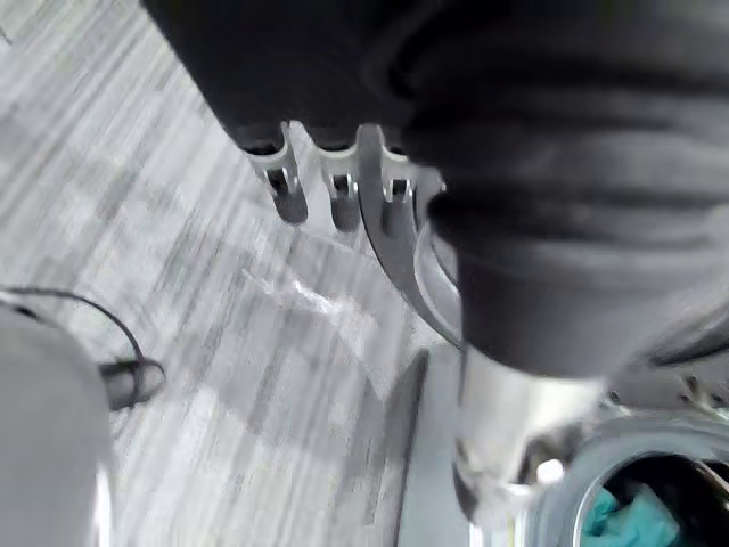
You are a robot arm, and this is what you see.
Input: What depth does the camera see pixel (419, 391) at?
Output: 707 millimetres
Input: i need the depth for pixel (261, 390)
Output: 571 millimetres
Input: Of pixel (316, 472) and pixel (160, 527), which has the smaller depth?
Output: pixel (160, 527)
